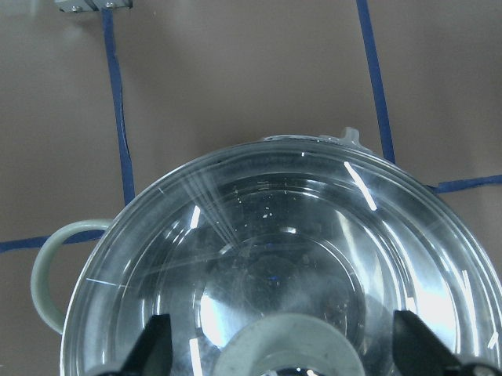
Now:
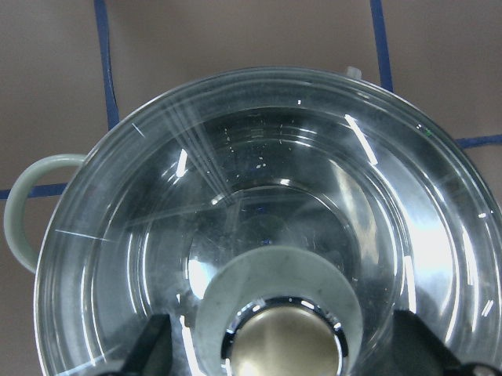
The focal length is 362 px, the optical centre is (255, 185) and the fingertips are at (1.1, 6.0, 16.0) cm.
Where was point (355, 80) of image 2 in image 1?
[353, 150]
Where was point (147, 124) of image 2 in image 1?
[168, 189]
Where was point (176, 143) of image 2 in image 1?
[192, 203]
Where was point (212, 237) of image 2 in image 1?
[223, 285]
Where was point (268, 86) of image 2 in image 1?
[273, 156]
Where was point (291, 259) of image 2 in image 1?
[298, 326]
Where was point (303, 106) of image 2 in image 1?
[307, 172]
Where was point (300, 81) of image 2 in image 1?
[302, 151]
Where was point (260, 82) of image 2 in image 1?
[265, 153]
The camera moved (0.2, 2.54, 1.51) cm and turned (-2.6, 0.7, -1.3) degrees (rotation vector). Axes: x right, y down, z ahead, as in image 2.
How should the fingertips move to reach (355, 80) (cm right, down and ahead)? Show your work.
Match in image 1: (353, 150)
Lens distortion: small
Without the rotation = (353, 150) rotated by (2.6, -0.7, 1.3) degrees = (350, 136)
Parallax in y = 136 - 80 = 56 px
Pixels from centre = 136 - 185 = -49 px
Depth = (focal length * move down - pixels from centre * move ahead) / parallax = (362 * 2.54 - (-49) * 1.51) / 56 = (919.48 - (-73.99)) / 56 = 993.47 / 56 = 17.7 cm
Right of the camera = (x - centre x) * depth / focal length = (355 - 255) * 17.7 / 362 = 4.9 cm
Down from the camera = (y - centre y) * depth / focal length = (80 - 185) * 17.7 / 362 = -5.1 cm
From the fingertips = (right, down, depth) - fingertips = (4.9, -5.1, 17.7) - (1.1, 6.0, 16.0) = (3.8, -11.1, 1.7) cm
If I closed now, would that point be between the fingertips? no
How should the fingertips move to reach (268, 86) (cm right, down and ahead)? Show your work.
Match in image 1: (273, 156)
Lens distortion: small
Without the rotation = (273, 156) rotated by (2.6, -0.7, 1.3) degrees = (269, 140)
Parallax in y = 140 - 86 = 54 px
Pixels from centre = 140 - 185 = -45 px
Depth = (focal length * move down - pixels from centre * move ahead) / parallax = (362 * 2.54 - (-45) * 1.51) / 54 = (919.48 - (-67.95)) / 54 = 987.43 / 54 = 18.3 cm
Right of the camera = (x - centre x) * depth / focal length = (268 - 255) * 18.3 / 362 = 0.7 cm
Down from the camera = (y - centre y) * depth / focal length = (86 - 185) * 18.3 / 362 = -5.0 cm
From the fingertips = (right, down, depth) - fingertips = (0.7, -5.0, 18.3) - (1.1, 6.0, 16.0) = (-0.4, -11.0, 2.3) cm
If I closed now, would that point be between the fingertips? no
